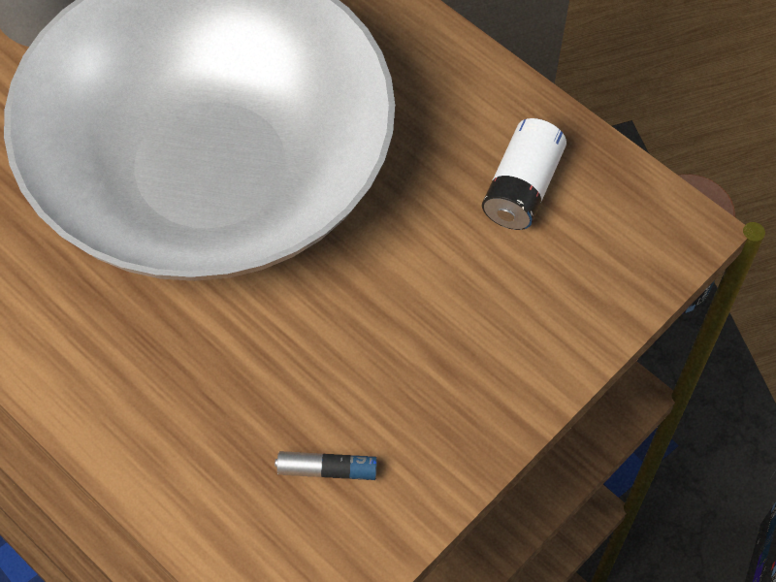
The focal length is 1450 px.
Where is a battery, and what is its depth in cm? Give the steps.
Pixel: (326, 466)
Endpoints: (274, 462), (376, 468)
Size in pixels = √((376 − 274)² + (468 − 462)²) = 102 px
True size ≈ 4.5 cm
Distance = focal length × true size ÷ size in pixels = 1450 × 4.5 ÷ 102 = 64.0 cm
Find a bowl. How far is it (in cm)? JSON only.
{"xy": [198, 130], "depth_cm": 73.4}
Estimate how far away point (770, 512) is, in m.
1.228
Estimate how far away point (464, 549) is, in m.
0.835
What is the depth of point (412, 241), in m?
0.709
